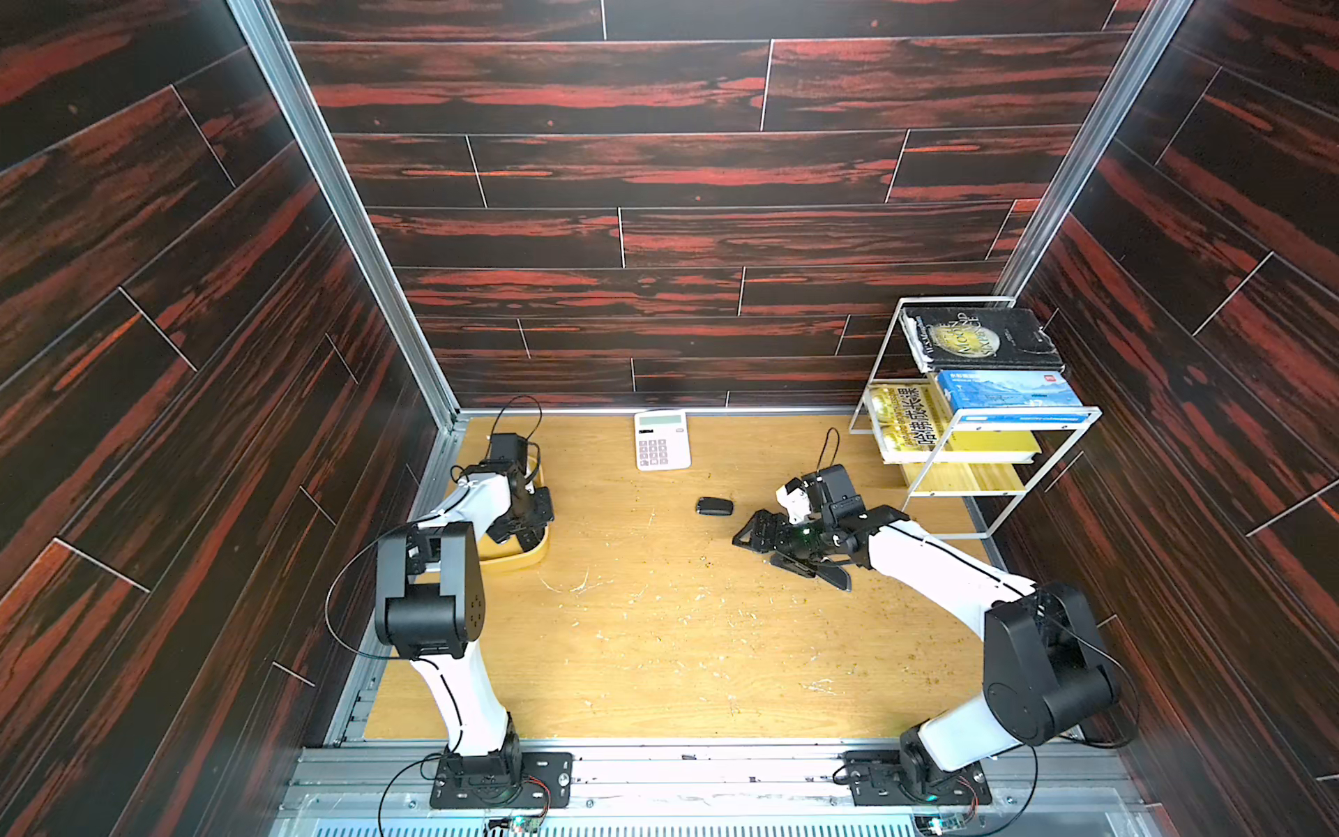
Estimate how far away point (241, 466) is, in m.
0.667
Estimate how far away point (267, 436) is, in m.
0.710
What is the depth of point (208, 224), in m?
0.619
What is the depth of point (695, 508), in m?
1.058
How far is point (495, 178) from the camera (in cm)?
83.9
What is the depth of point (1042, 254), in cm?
92.1
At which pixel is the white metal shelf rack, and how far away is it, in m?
(976, 409), 0.760 m
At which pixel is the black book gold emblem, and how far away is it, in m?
(941, 339), 0.852 m
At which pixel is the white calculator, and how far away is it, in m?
(661, 436), 1.161 m
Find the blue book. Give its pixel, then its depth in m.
(962, 390), 0.779 m
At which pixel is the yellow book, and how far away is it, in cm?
(1026, 443), 91.8 cm
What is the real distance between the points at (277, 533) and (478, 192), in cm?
61.5
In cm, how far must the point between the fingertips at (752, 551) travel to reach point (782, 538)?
10.6
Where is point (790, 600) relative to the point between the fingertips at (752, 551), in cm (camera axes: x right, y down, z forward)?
7.6, 9.7, 4.2
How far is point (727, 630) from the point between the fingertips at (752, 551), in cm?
14.8
